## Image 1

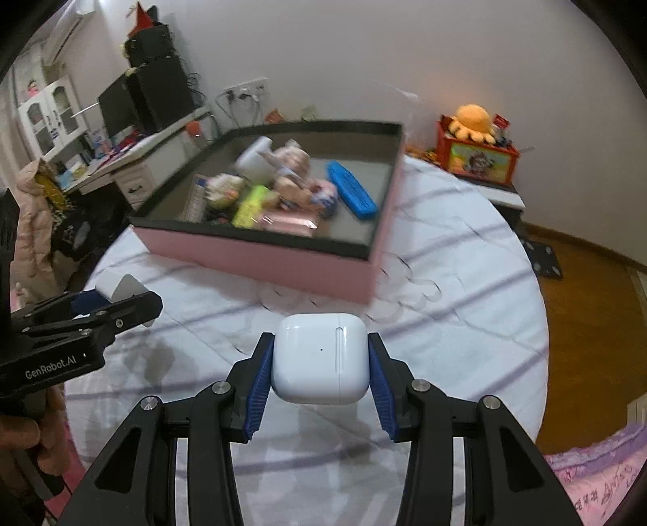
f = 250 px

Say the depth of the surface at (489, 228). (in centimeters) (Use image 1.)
21.4

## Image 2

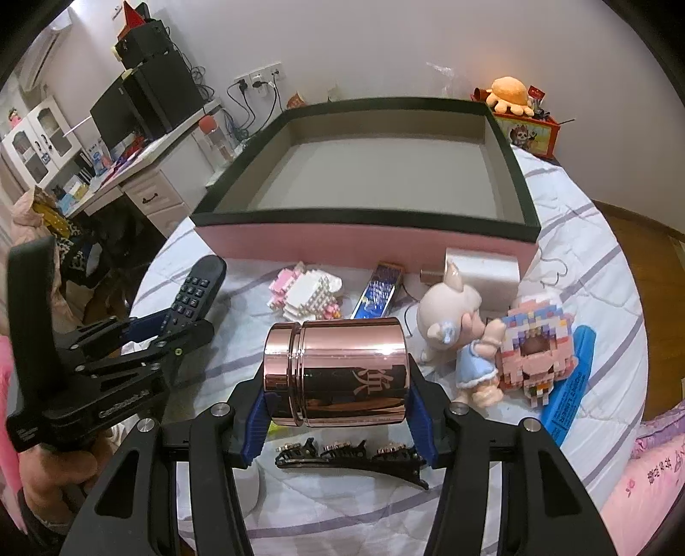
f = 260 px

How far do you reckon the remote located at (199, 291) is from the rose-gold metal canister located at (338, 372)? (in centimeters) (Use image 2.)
14.8

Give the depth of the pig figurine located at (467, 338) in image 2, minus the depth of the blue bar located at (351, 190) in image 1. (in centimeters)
-12.7

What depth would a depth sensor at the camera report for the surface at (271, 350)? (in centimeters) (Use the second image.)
9.3

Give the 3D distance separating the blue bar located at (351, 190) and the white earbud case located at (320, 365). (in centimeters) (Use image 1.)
20.0

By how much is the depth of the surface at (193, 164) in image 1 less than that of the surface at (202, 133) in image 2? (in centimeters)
56.6

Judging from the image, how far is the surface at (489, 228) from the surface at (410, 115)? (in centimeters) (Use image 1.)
85.2

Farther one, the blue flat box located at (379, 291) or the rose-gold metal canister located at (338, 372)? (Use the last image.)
blue flat box

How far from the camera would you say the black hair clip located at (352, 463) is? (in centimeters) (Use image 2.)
12.7

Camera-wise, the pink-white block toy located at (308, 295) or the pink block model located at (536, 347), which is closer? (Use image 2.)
pink block model

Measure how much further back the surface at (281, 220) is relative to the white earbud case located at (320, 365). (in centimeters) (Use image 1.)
9.2

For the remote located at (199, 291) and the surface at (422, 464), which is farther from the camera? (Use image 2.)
remote located at (199, 291)

